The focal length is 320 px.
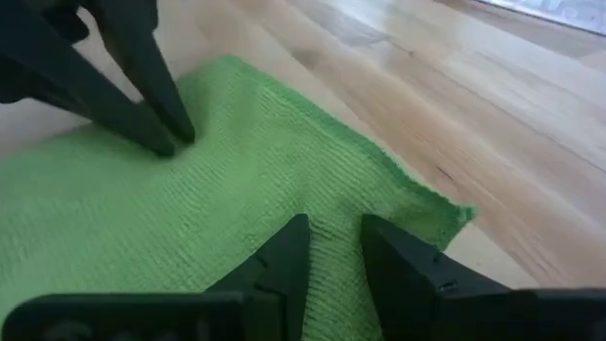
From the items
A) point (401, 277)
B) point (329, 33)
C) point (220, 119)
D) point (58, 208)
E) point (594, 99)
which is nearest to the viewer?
point (401, 277)

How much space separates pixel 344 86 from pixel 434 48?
0.086m

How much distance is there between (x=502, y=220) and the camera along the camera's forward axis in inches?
4.78

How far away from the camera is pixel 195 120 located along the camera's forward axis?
0.152 meters

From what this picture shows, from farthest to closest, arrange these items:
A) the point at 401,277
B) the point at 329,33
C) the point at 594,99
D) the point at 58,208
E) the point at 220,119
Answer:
the point at 329,33 → the point at 594,99 → the point at 220,119 → the point at 58,208 → the point at 401,277

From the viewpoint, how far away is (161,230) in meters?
0.115

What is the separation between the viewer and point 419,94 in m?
0.181

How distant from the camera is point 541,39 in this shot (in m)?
0.237

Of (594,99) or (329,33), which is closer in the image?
(594,99)

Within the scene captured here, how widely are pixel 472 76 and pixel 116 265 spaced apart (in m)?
0.212

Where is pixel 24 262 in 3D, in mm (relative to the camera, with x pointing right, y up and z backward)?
(-94, -31, -107)

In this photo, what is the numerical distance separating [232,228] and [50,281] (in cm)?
5.9

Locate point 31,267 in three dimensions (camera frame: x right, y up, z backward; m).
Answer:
(-0.091, -0.032, -0.106)

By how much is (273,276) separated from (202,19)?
9.65 inches

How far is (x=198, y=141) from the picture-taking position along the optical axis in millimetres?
145

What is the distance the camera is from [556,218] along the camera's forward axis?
0.401 feet

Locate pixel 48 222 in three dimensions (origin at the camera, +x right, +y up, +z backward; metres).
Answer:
(-0.095, -0.019, -0.117)

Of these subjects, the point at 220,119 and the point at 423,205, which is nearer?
the point at 423,205

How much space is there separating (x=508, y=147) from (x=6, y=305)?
8.05 inches

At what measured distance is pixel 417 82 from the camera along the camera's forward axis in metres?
0.190

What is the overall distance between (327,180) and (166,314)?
0.093 m

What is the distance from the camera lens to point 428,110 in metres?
0.170
